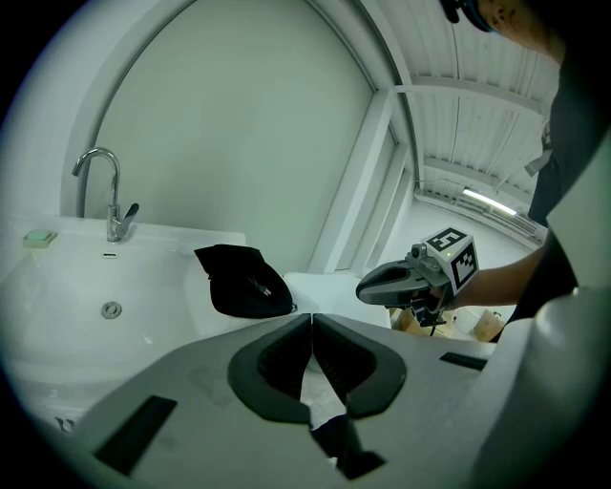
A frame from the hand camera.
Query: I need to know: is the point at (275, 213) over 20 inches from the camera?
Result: yes
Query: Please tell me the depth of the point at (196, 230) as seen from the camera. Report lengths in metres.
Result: 0.489 metres
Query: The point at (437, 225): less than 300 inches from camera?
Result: yes
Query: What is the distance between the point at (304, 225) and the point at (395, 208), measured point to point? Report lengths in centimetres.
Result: 226.5 centimetres
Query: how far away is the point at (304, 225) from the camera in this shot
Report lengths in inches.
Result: 45.6 inches
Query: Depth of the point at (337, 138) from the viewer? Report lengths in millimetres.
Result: 1013 millimetres
